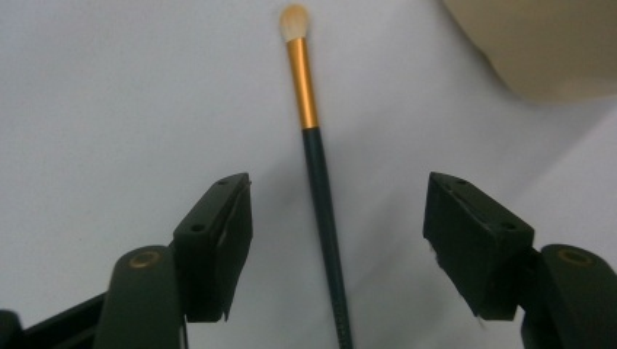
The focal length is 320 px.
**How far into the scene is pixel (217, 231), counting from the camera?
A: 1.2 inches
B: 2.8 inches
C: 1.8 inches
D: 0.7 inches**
B

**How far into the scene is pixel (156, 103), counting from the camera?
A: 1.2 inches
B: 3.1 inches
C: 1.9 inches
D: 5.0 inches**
D

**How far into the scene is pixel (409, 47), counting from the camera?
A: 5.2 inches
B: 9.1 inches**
A

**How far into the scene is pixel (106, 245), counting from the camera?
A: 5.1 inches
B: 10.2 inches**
A

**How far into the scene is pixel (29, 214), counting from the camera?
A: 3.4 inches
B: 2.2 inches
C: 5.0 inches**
C

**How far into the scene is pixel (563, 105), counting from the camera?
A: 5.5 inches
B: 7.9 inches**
A

